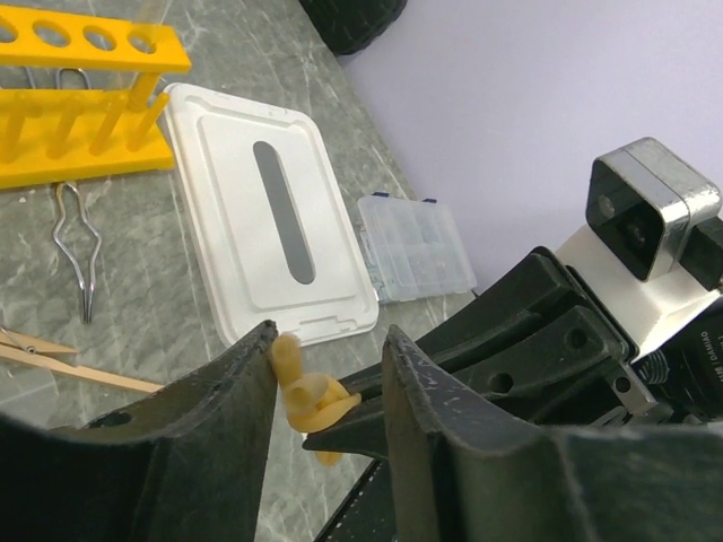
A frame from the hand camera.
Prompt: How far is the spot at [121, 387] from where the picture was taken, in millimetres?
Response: 352 millimetres

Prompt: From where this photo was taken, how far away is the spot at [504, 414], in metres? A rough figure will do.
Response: 0.08 metres

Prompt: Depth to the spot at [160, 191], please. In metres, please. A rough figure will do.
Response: 0.44 metres

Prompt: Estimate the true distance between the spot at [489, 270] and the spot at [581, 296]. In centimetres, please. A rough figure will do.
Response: 64 centimetres

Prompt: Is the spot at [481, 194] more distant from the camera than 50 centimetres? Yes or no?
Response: yes

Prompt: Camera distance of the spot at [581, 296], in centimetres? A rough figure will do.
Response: 20 centimetres

